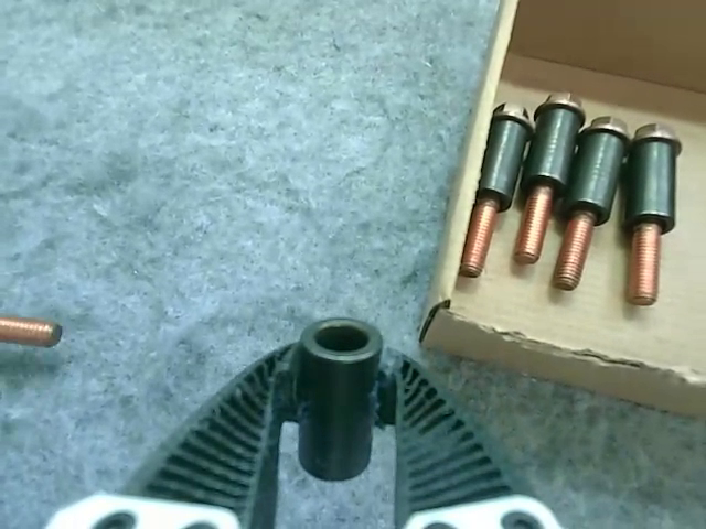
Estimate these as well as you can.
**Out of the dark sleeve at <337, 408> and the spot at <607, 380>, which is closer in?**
dark sleeve at <337, 408>

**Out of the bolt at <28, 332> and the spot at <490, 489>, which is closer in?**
spot at <490, 489>

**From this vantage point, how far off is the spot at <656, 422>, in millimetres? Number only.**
174

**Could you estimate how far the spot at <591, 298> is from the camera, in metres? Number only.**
0.190

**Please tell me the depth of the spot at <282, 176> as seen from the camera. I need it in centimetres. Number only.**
21.0

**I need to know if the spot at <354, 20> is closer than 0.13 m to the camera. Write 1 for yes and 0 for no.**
0

